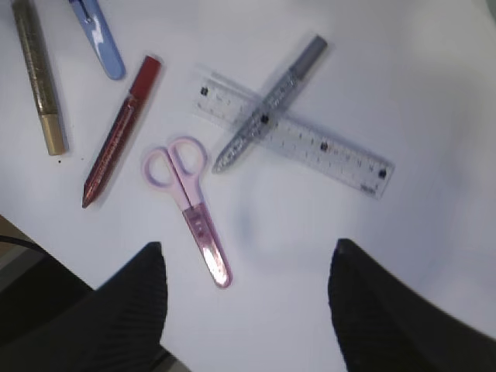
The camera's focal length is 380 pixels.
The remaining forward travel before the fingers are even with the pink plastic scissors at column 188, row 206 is one hundred seventy-one millimetres.
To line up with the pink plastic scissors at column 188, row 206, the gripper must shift left.
